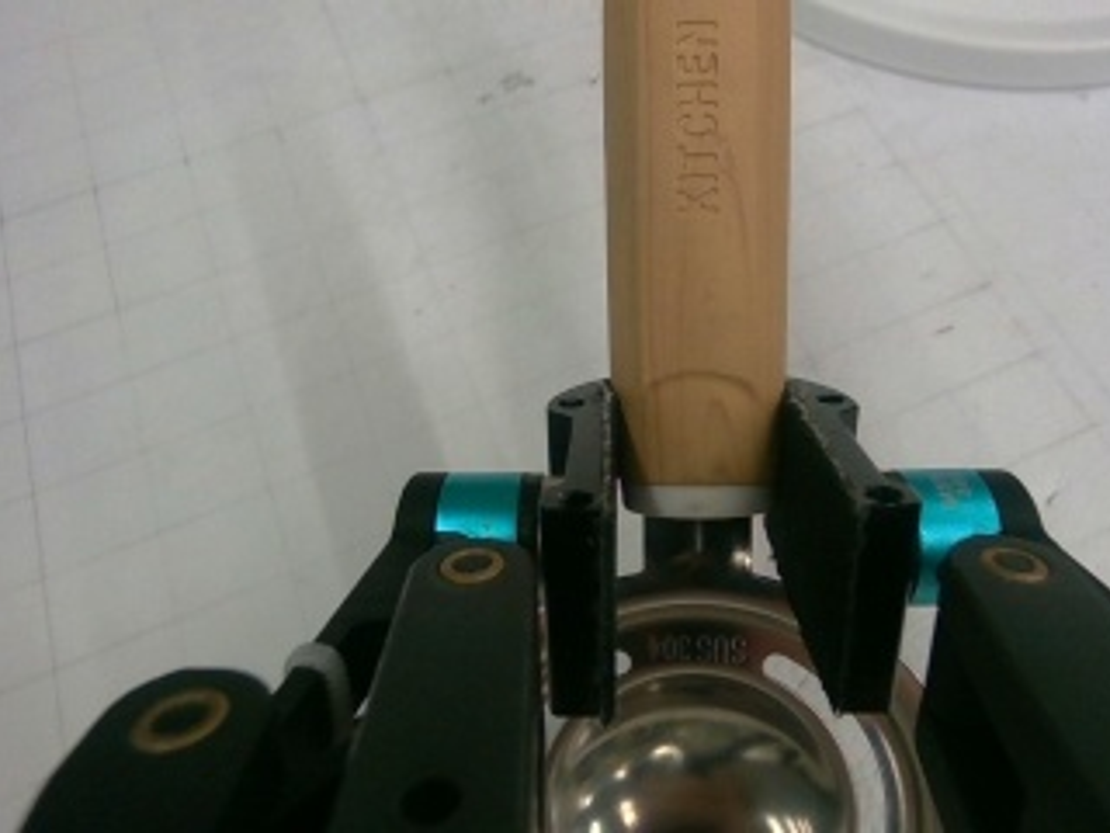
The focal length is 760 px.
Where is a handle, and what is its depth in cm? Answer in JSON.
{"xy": [698, 227], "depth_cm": 8.1}
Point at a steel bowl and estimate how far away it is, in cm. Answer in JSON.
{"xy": [716, 744], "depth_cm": 8.3}
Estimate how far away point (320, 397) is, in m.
0.17
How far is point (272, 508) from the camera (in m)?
0.16
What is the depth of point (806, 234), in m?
0.18
